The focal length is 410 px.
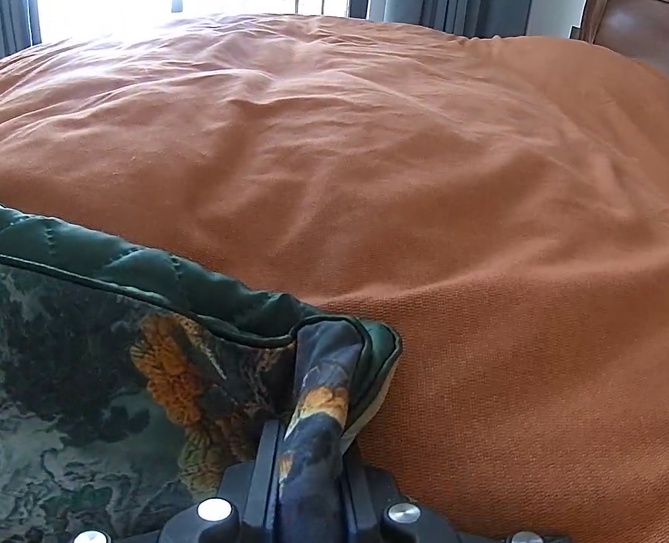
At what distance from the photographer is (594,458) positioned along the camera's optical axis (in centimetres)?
9.5

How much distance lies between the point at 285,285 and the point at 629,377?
0.135 m

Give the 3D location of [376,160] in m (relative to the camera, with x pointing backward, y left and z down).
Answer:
(-0.206, -0.023, -0.059)

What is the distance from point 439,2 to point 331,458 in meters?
2.100

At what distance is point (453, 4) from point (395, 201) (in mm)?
1997

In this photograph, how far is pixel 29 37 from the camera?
1506 millimetres

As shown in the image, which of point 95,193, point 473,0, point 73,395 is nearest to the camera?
point 73,395

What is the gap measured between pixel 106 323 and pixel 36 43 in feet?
8.666

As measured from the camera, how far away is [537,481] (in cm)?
9.4

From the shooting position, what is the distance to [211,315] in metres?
0.118

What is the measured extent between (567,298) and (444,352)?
0.202 feet

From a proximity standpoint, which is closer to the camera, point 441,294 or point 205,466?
point 205,466

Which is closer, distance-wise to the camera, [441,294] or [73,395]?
[73,395]

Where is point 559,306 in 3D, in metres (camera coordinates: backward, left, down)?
(-0.138, -0.088, 0.011)

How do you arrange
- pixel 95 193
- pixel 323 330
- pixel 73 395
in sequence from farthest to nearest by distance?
pixel 95 193 → pixel 323 330 → pixel 73 395

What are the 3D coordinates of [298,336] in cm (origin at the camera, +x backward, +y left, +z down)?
(-12.0, 1.1, 2.0)

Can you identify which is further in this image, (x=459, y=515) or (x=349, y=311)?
(x=349, y=311)

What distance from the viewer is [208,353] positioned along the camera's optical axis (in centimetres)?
11.0

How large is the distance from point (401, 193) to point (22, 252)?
15.8 cm

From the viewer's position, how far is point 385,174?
19.7 cm

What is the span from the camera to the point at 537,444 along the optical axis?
0.103m

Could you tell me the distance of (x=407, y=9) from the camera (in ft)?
5.329

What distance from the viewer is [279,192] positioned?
18.0 cm
